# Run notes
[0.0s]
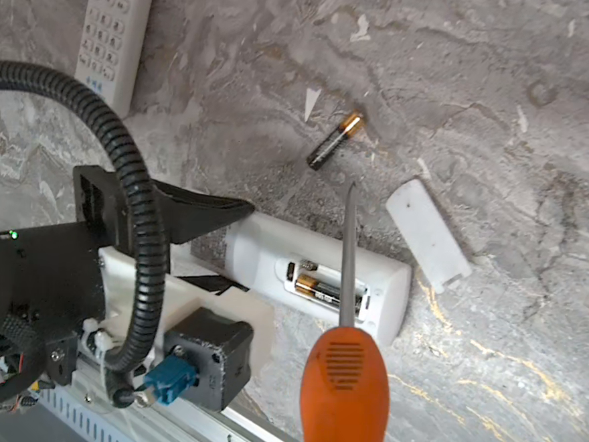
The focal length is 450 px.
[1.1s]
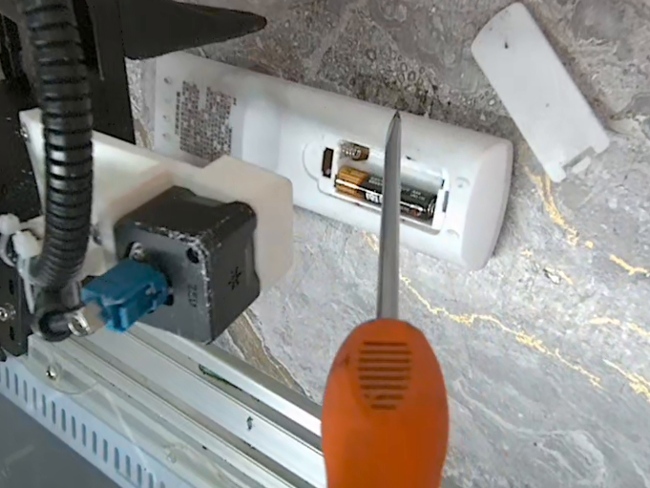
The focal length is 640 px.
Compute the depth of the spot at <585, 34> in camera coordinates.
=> around 21.8 cm
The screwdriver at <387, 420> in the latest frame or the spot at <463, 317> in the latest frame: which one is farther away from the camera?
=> the spot at <463, 317> in the latest frame
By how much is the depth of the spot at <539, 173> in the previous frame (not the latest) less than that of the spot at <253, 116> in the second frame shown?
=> 6.4 cm
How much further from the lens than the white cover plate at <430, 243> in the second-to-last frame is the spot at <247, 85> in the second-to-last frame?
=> around 6.6 cm
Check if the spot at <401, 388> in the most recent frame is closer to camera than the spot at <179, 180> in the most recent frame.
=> yep
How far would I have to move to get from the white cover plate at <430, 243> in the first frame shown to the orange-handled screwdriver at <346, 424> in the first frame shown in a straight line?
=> around 17.1 cm
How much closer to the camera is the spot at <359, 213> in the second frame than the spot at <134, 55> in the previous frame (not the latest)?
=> 8.6 cm
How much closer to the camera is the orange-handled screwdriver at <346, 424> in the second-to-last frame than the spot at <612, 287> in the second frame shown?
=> 14.1 cm
